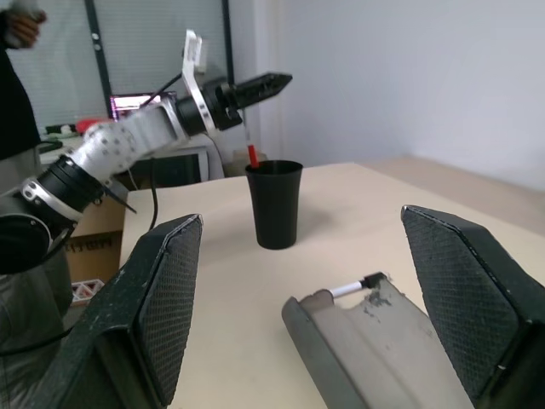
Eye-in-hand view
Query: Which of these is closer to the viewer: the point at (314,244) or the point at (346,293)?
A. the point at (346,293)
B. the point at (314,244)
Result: A
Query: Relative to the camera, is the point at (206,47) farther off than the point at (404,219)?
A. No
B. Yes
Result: B
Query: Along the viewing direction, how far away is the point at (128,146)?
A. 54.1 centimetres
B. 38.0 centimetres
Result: B
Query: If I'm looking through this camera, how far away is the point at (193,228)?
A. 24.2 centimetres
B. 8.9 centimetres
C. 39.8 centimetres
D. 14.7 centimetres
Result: B
